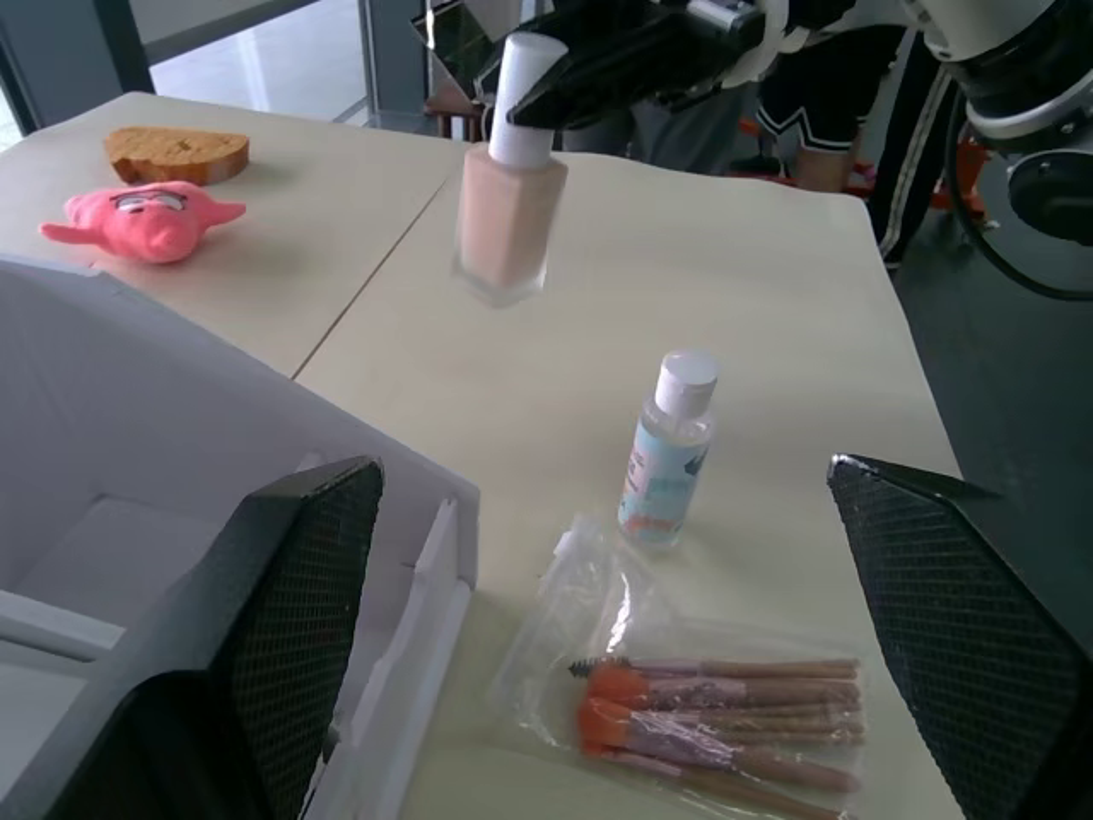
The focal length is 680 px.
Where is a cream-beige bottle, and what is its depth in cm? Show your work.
Location: (514, 180)
Edges: (464, 163), (566, 175)
Apparent span = sqrt((566 - 464)**2 + (175 - 163)**2) = 103 px
Actual span ~ 4.1 cm
Distance = focal length * actual span / apparent span = 680 * 4.1 / 103 = 27.1 cm
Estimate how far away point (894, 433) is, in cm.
39.1
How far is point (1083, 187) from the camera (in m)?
0.322
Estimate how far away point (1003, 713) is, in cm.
6.5
